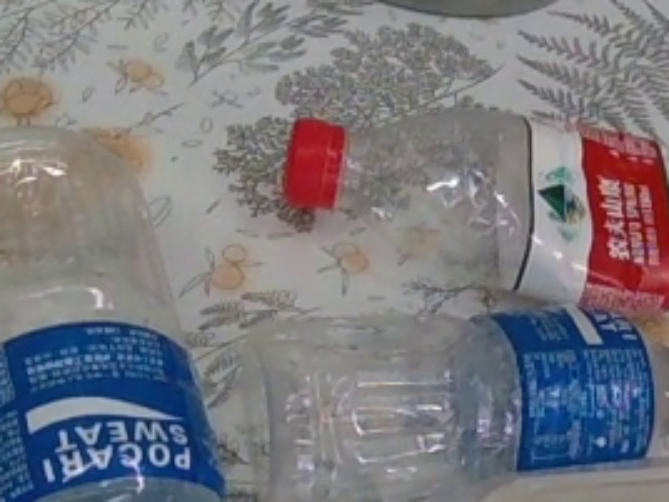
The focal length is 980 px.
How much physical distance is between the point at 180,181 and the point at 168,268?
1.67 inches

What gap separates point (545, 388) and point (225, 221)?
0.151 meters

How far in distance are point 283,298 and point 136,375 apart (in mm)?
109

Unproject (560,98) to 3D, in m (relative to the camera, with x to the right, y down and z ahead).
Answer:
(0.109, -0.074, 0.470)

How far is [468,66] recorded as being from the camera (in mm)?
470

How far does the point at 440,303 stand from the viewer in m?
0.374

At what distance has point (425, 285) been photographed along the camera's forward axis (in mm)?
378

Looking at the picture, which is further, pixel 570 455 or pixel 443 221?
pixel 443 221

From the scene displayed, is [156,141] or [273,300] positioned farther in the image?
[156,141]

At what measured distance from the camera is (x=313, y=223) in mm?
388

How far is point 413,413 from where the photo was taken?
275 millimetres

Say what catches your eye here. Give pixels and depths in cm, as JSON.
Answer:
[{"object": "red-capped bottle", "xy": [505, 206], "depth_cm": 36.1}, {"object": "Pocari bottle", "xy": [71, 428], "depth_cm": 24.6}]

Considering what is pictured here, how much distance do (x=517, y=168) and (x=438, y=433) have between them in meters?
0.128

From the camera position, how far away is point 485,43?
19.07 inches

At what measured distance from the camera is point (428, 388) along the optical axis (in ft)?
0.910

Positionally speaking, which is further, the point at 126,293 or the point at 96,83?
the point at 96,83

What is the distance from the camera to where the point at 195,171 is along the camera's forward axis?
39.4 cm

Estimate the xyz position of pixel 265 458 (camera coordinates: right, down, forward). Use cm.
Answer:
(-1.8, 5.6, 26.8)
